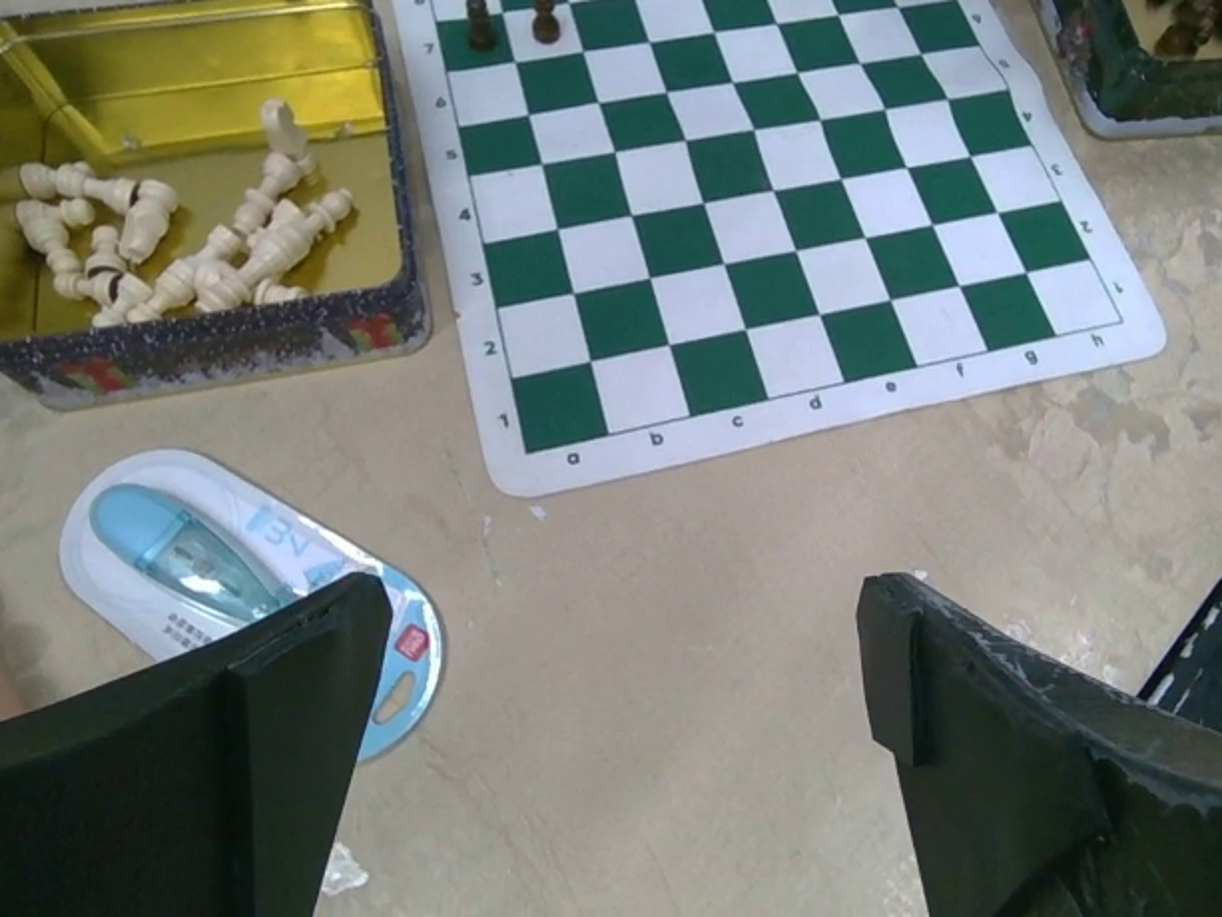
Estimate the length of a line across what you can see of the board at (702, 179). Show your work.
Real span ≈ 33.3 cm
Endpoints: (441, 233), (1047, 110)
Apparent span = √((1047 - 441)² + (233 - 110)²) = 618 px
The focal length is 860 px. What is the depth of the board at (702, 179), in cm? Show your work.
Distance = focal length × real span / apparent span = 860 × 33.3 / 618 = 46.3 cm
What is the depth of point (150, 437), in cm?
36.3
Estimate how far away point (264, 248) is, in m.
0.372
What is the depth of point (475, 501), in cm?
36.3
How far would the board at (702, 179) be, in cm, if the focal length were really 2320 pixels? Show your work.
Distance = focal length × real span / apparent span = 2320 × 33.3 / 618 = 125.0 cm
